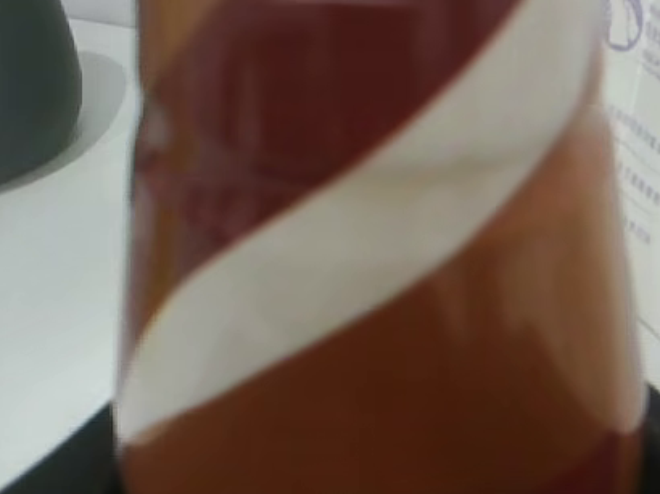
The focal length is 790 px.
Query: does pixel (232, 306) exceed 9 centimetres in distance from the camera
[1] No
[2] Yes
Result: 1
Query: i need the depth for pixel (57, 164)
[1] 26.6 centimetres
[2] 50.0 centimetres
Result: 1
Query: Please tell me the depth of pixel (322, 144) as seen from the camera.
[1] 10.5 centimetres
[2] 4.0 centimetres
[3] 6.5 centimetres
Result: 3
